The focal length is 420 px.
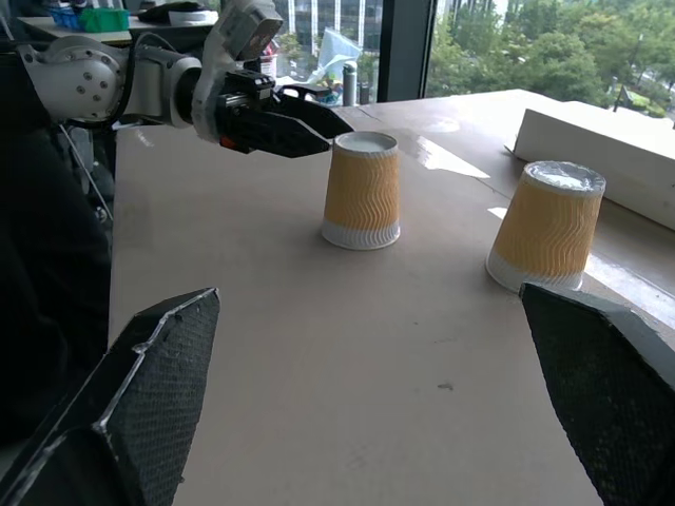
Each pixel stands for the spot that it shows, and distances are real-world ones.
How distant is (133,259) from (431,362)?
0.25 metres

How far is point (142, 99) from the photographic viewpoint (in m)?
0.35

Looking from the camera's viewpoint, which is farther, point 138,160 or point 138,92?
point 138,160

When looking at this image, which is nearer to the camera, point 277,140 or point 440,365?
point 440,365

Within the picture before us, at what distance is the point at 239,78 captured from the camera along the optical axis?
0.33 m

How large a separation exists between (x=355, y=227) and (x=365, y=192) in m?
0.03

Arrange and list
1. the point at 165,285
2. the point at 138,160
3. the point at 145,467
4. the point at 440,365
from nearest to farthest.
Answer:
the point at 145,467
the point at 440,365
the point at 165,285
the point at 138,160

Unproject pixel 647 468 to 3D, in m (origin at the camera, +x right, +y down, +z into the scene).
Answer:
(0.048, 0.033, 0.062)

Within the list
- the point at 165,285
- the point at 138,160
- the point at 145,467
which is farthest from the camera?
the point at 138,160

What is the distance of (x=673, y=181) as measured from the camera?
1.320ft

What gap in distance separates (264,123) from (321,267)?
12.1cm

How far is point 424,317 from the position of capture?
0.29 metres

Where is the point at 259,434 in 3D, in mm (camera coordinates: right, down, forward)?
(-38, 96, 215)

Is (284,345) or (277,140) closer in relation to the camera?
(284,345)

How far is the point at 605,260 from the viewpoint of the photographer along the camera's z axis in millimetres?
347

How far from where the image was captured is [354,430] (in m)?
0.22

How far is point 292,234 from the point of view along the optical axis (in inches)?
15.02

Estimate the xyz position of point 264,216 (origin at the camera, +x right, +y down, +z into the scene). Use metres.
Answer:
(-0.067, -0.034, 0.411)

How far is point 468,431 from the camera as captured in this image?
21.6 cm

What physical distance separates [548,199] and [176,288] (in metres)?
0.28

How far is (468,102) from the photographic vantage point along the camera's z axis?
2.551 feet

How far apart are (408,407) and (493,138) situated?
0.49 meters
